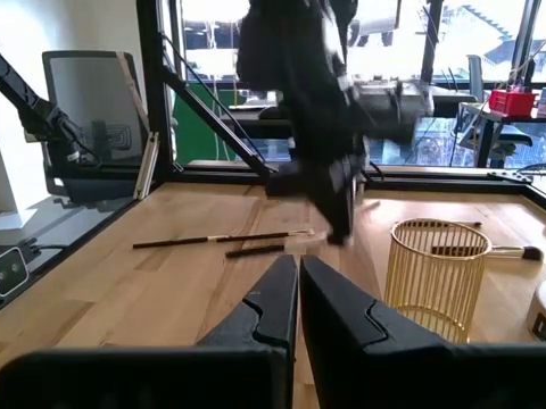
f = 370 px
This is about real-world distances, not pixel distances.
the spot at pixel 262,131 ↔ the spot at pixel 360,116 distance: 90.1 centimetres
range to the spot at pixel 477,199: 69.8 centimetres
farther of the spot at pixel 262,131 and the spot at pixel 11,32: The spot at pixel 11,32
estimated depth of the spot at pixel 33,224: 245.3 centimetres
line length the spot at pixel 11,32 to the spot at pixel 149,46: 242.3 centimetres
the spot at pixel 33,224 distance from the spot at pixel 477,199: 265.9 centimetres
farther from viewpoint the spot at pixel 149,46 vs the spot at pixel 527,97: The spot at pixel 527,97
